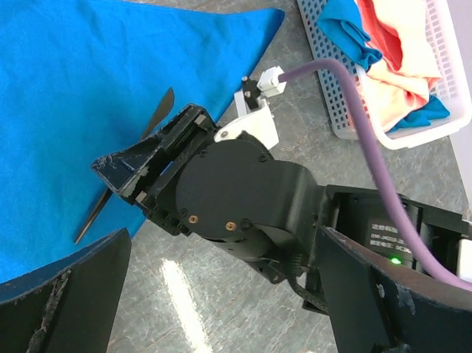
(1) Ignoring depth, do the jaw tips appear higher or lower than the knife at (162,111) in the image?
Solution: Lower.
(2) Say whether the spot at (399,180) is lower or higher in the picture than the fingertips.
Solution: Higher.
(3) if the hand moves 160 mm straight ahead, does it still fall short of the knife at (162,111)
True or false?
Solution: True.
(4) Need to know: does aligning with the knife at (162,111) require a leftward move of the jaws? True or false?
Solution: True.
